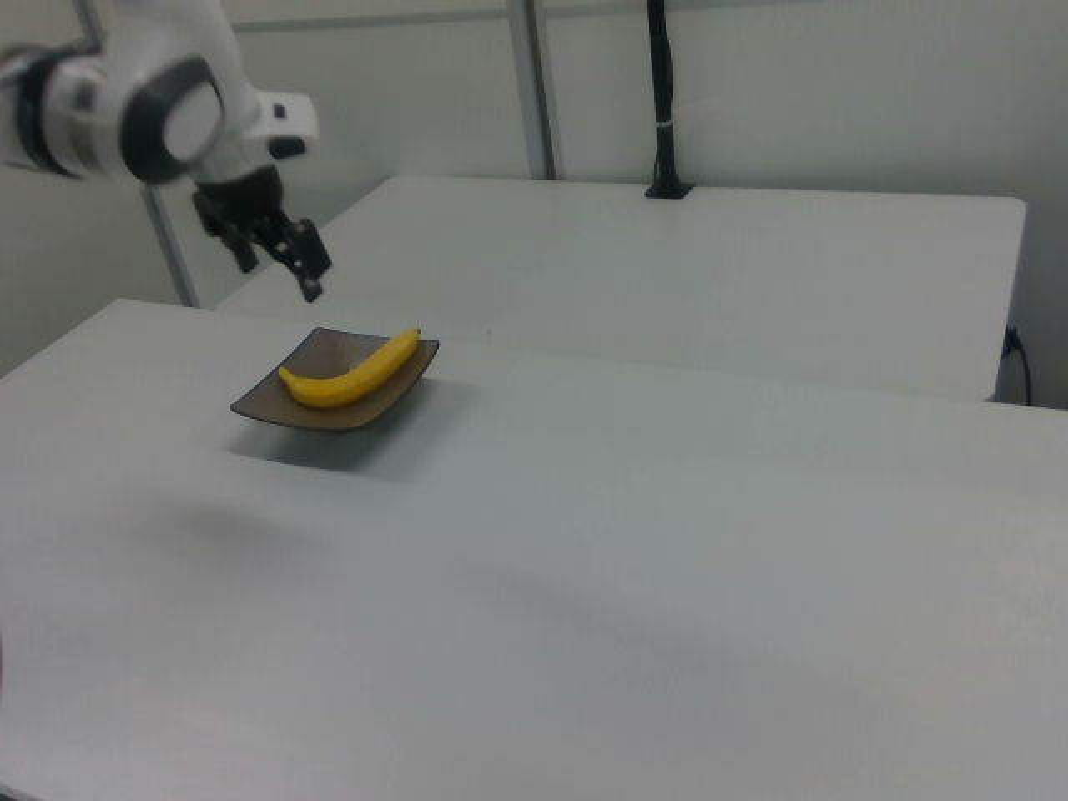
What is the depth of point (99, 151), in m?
0.770
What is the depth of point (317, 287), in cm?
102.9
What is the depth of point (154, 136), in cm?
76.7
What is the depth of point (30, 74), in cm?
77.6
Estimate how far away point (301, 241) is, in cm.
96.1
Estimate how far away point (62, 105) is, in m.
0.764
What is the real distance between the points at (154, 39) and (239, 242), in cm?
30.1
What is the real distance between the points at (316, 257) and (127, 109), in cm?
27.1
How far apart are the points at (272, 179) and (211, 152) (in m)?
0.078
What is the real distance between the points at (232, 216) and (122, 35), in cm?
20.6
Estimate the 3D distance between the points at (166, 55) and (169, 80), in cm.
2.4
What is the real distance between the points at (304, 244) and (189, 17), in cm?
23.6
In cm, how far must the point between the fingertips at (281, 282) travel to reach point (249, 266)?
4.4
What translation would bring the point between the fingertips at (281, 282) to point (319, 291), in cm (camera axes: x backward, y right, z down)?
3.0, 4.7, 1.2
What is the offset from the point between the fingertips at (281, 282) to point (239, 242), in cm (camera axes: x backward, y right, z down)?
1.1, -4.1, -4.0
